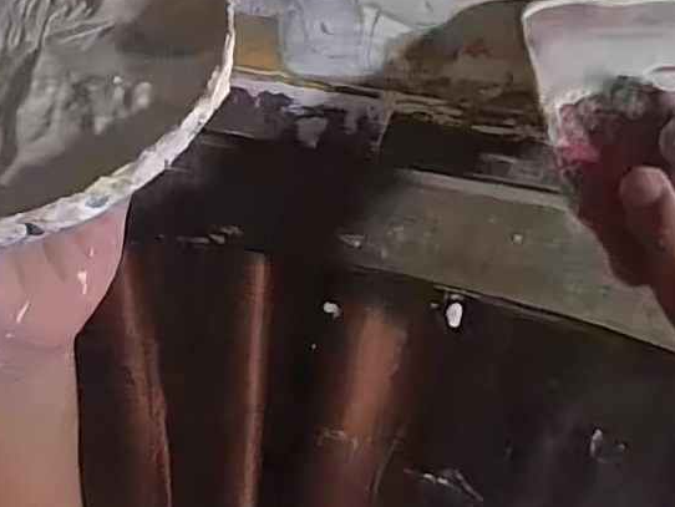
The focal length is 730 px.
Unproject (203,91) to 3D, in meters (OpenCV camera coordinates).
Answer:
(-0.036, -0.043, 0.189)

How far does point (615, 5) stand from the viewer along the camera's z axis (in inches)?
11.02

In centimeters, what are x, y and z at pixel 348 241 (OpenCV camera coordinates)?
(0.5, -0.7, 39.8)

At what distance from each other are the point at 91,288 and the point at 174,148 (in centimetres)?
9.1

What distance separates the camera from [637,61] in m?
0.276

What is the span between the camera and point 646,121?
273 mm

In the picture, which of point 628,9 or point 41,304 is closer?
point 41,304

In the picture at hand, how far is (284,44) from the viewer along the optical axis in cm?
31.6

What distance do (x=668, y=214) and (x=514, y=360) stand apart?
120.1 cm

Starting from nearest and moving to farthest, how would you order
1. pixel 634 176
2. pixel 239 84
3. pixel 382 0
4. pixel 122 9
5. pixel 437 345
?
pixel 122 9 → pixel 634 176 → pixel 382 0 → pixel 239 84 → pixel 437 345

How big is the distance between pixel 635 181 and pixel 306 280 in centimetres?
106.2

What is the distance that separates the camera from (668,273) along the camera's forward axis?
25.4 centimetres

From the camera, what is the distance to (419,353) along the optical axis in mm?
1448

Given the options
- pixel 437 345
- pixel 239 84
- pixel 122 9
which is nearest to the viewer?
pixel 122 9

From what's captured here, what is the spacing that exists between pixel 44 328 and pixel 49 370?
2.3cm

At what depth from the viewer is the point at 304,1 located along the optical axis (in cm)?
30.3

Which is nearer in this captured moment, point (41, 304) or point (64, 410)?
point (41, 304)

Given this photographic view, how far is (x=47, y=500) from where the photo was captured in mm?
302

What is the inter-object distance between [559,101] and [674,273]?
0.071m

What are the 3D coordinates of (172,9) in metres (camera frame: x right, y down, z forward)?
(-0.053, -0.078, 0.223)

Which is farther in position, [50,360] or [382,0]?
[382,0]

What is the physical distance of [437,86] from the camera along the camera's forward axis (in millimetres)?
323
